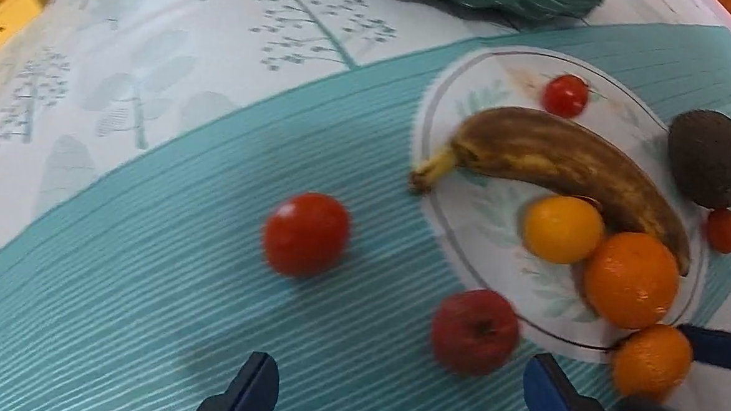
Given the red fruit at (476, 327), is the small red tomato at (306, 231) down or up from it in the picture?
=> up
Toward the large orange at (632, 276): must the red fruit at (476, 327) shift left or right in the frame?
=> right
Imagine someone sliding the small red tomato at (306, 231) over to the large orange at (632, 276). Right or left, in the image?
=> right
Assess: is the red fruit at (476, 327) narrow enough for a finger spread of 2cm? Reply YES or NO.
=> NO
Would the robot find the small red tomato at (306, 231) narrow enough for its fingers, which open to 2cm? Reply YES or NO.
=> NO
